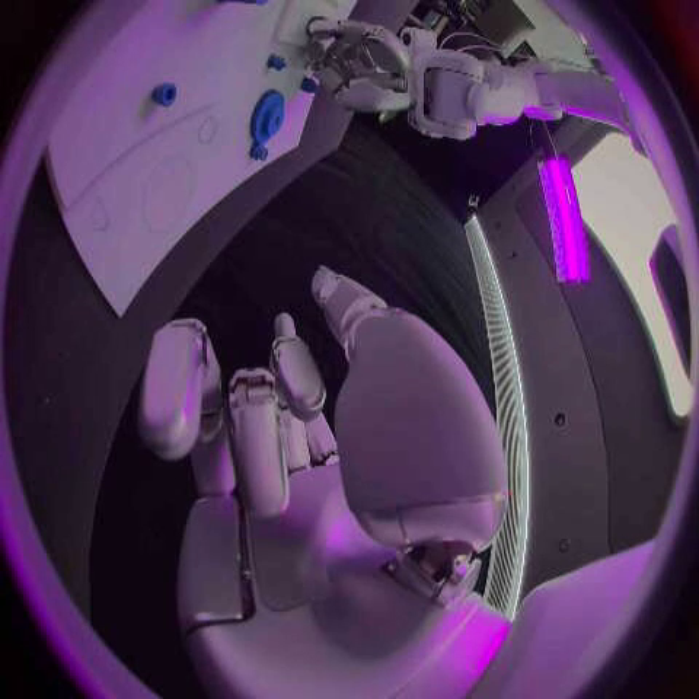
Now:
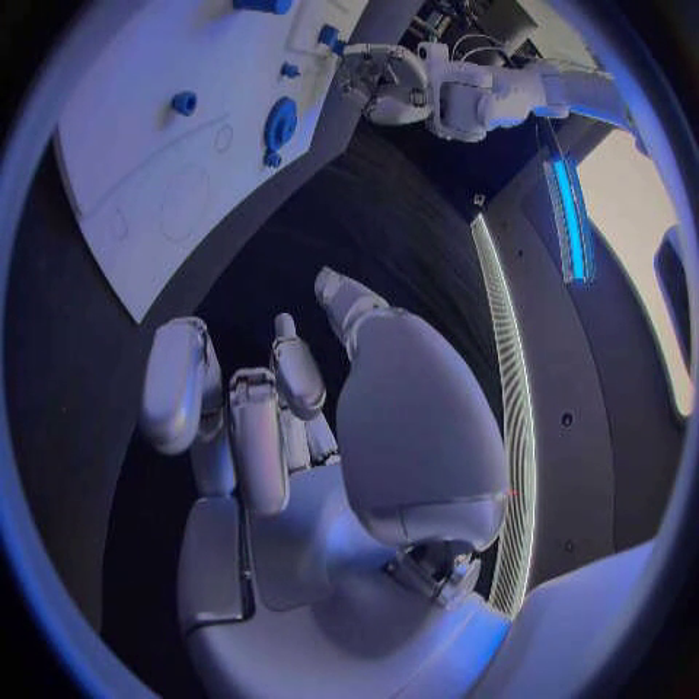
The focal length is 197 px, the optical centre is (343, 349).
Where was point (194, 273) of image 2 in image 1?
[179, 266]
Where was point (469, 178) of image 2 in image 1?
[464, 179]
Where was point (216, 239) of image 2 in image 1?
[202, 232]
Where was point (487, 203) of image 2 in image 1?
[481, 204]
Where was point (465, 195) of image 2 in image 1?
[459, 197]
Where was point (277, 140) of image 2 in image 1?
[263, 133]
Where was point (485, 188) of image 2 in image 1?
[480, 189]
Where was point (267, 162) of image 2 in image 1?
[253, 155]
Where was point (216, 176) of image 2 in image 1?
[200, 168]
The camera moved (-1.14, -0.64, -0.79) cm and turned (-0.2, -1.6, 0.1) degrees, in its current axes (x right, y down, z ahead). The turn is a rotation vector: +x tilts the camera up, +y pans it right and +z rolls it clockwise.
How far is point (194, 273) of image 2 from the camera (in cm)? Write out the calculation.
Same point in image 1: (179, 266)
Lens distortion: too large to triangulate
Depth ≈ 20.3 cm
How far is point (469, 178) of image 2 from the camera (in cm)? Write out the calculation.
Same point in image 1: (464, 179)
Lens distortion: too large to triangulate
Depth ≈ 203.5 cm
